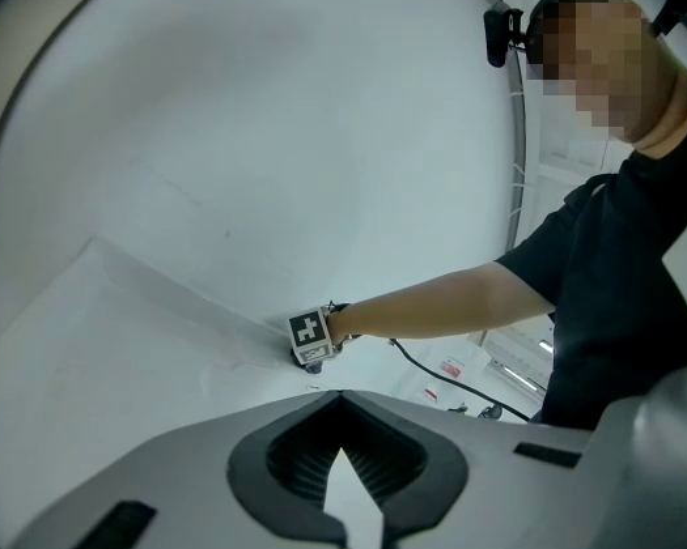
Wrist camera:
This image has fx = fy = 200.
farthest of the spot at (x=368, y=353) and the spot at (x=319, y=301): the spot at (x=368, y=353)
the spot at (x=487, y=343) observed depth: 5.016 meters
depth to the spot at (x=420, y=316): 0.278 meters
